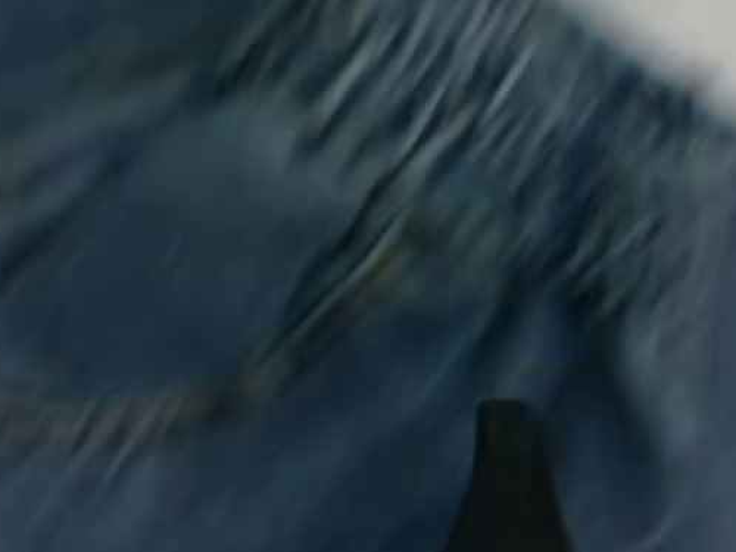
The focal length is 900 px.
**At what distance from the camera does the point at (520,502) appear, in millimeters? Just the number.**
97

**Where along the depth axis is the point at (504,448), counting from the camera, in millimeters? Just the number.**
111

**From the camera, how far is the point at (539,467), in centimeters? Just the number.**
10.6

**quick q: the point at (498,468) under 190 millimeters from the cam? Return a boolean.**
True

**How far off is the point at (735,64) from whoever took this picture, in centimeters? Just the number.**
32.6

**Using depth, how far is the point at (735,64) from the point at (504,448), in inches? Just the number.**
10.4

